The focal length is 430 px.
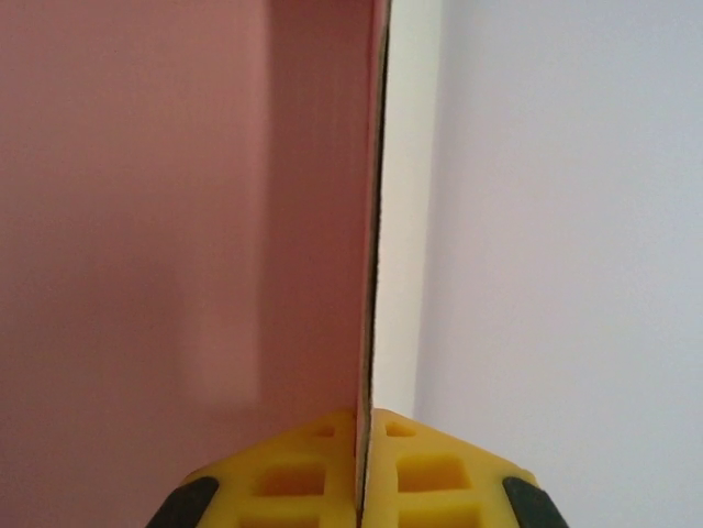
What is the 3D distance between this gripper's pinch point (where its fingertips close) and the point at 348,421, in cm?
1.2

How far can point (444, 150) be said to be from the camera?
50.0 cm

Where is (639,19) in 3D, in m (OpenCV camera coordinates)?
(0.267, -0.228, 0.396)

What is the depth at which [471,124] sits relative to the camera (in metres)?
0.483

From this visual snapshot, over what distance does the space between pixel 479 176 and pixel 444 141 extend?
58 mm

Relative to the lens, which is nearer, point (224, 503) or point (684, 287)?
point (224, 503)

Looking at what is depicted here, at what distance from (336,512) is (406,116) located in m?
0.363

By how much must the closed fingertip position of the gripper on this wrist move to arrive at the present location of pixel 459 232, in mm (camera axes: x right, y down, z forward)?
(125, -73, 418)

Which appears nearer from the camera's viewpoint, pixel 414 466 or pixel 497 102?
pixel 414 466

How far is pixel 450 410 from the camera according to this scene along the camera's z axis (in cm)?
56.1

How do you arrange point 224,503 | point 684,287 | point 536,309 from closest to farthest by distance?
point 224,503, point 684,287, point 536,309

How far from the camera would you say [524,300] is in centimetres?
49.3

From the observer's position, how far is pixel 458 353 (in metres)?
0.541

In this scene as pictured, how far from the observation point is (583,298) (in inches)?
18.24

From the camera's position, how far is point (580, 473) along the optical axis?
499mm

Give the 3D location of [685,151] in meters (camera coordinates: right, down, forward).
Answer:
(0.312, -0.105, 0.398)

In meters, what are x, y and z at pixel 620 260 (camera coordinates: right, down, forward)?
(0.276, -0.004, 0.440)

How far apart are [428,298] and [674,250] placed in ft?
0.853

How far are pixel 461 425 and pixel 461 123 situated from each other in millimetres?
376

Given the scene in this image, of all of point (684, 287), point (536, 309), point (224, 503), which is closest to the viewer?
point (224, 503)

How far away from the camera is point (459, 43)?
1.546 feet

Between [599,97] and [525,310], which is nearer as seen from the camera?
[599,97]

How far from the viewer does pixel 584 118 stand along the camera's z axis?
0.432m

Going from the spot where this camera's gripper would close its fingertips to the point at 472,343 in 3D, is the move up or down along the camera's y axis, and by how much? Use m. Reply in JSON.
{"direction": "down", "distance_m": 0.063}

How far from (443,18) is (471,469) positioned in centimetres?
49.7

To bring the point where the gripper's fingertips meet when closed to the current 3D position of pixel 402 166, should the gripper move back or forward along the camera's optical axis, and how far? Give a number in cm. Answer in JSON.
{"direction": "forward", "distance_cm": 29.2}

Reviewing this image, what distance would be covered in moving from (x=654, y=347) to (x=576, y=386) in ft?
0.297
